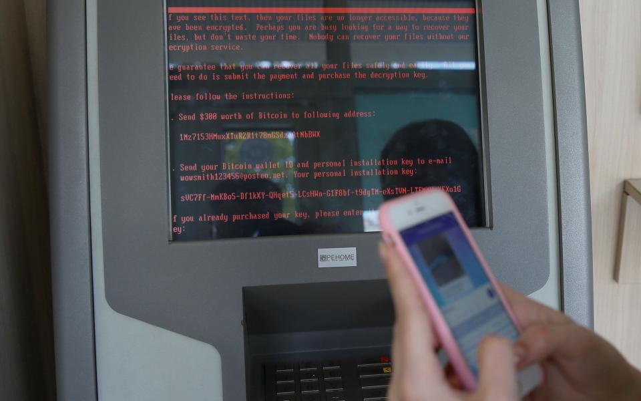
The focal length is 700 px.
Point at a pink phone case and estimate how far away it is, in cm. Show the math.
Position in the image: (424, 291)
Edge pixels: (404, 196), (475, 387)
Apparent span = sqrt((475 - 404)^2 + (387 - 196)^2) = 204 px
True span: about 11.8 cm
Depth = focal length * true span / apparent span = 700 * 11.8 / 204 = 40.5 cm
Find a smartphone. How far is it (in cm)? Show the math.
Position in the image: (453, 279)
Edge pixels: (406, 195), (521, 395)
Apparent span = sqrt((521 - 406)^2 + (395 - 195)^2) = 231 px
True span: about 14.2 cm
Depth = focal length * true span / apparent span = 700 * 14.2 / 231 = 43.0 cm
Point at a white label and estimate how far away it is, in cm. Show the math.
Position in the image: (336, 257)
Edge pixels: (318, 257), (355, 256)
Apparent span = sqrt((355 - 318)^2 + (257 - 256)^2) = 37 px
True span: about 3.1 cm
Depth = focal length * true span / apparent span = 700 * 3.1 / 37 = 58.6 cm
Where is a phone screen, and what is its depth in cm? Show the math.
Position in the image: (459, 283)
Edge pixels: (425, 222), (477, 375)
Apparent span = sqrt((477 - 425)^2 + (375 - 222)^2) = 162 px
True span: about 10.0 cm
Depth = focal length * true span / apparent span = 700 * 10.0 / 162 = 43.2 cm
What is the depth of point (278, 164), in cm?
60.0
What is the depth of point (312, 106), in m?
0.608
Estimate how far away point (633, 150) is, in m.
0.795
